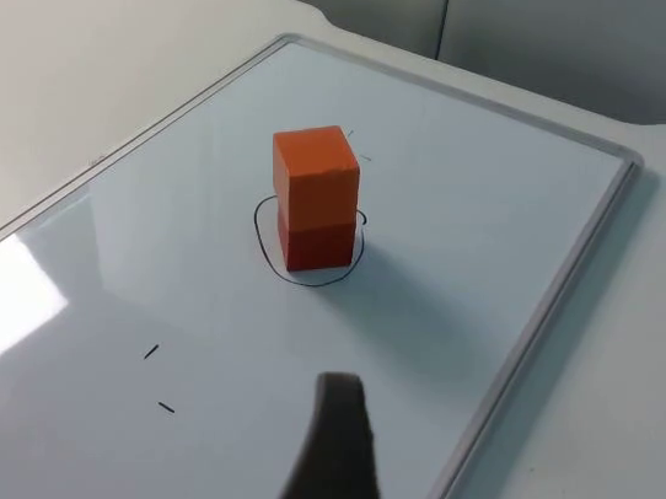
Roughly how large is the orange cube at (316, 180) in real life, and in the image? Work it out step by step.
Actual size: about 10.5 cm
Endpoints: (311, 129), (326, 266)
Size in pixels = sqrt((326 - 311)^2 + (266 - 129)^2) = 138 px
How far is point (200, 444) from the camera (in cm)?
45.8
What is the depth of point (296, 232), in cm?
53.0
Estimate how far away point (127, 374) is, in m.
0.495
